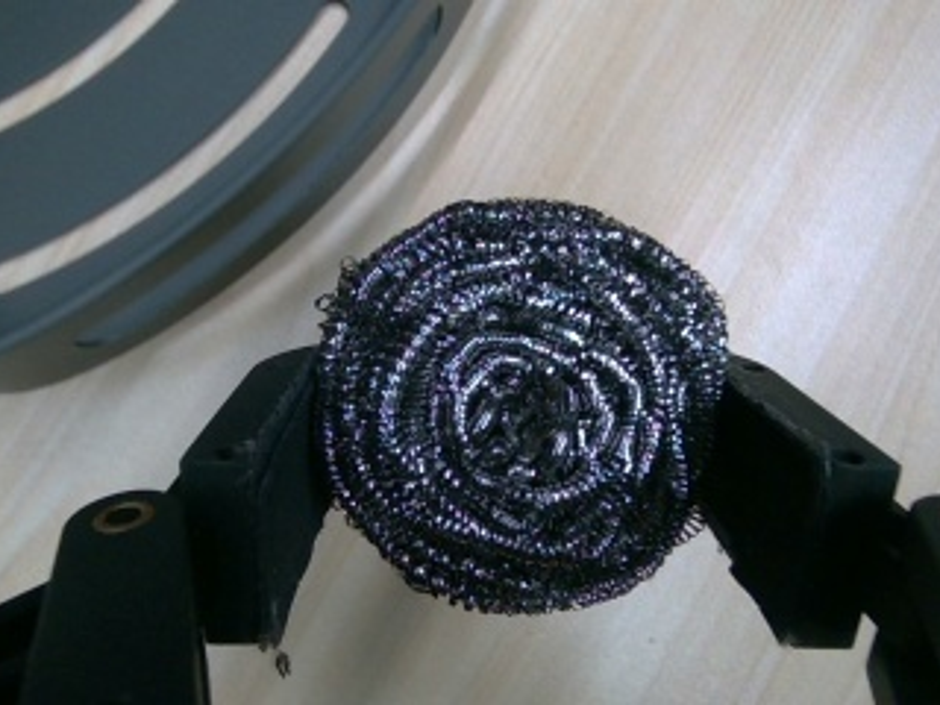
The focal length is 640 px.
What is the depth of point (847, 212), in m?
0.171
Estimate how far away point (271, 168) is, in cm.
13.2
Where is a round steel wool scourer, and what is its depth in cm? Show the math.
Pixel: (524, 345)
Edge pixels: (318, 406), (712, 406)
Apparent span = 712 - 318 = 394 px
Actual span ~ 4.7 cm
Depth = focal length * actual span / apparent span = 640 * 4.7 / 394 = 7.6 cm
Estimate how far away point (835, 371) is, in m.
0.167
